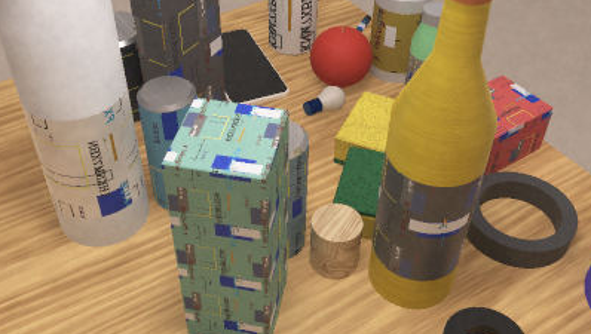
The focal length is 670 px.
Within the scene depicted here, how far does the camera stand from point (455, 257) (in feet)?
1.82

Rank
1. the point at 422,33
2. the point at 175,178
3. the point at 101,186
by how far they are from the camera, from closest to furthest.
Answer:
the point at 175,178 → the point at 101,186 → the point at 422,33

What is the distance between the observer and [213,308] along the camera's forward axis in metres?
0.53

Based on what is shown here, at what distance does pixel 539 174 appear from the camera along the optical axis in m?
0.72

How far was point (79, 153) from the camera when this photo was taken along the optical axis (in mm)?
551

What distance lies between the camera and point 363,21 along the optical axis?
919 millimetres

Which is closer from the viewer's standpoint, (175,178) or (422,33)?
(175,178)

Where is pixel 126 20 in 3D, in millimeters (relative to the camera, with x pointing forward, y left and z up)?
(724, 185, 161)

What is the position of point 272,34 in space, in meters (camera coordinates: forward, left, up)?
(0.859, 0.030, 0.171)

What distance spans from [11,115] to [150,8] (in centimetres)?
25.9

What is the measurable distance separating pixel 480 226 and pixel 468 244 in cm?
2.5

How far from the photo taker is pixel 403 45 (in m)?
0.79

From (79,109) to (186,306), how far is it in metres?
0.18

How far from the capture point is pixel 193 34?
69.1cm

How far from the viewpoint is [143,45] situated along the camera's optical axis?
2.202 ft

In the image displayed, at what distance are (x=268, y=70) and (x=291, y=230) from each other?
298mm

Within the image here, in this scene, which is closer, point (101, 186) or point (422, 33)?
point (101, 186)
